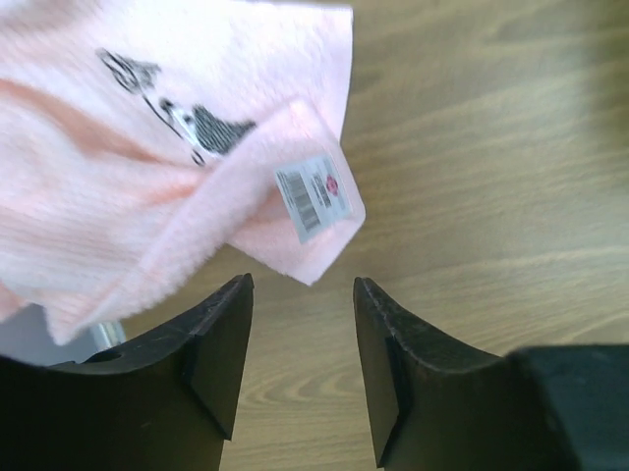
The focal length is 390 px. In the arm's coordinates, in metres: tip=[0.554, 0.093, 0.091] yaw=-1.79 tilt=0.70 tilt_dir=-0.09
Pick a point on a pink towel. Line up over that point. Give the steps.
Pink towel: pixel (158, 117)
Spot straight below the gripper: (316, 252)
Offset right in the image: about -0.077 m
Offset up in the image: about 0.069 m
Image right, in the arm's axes = (cos(yaw), sin(yaw)) = (cos(-1.79), sin(-1.79)) = (-0.217, -0.976)
Image up, in the arm's axes = (-sin(yaw), cos(yaw)) = (0.976, -0.217)
Move = offset right * image right + offset up * image up = -0.077 * (-0.217, -0.976) + 0.069 * (0.976, -0.217) = (0.084, 0.060) m
Target = tip + move = (0.554, 0.093) + (0.084, 0.060) = (0.638, 0.153) m
Length of the move = sqrt(0.084^2 + 0.060^2) = 0.103 m
Lined up to begin with (within 0.02 m)? 0.103 >= 0.02, so no
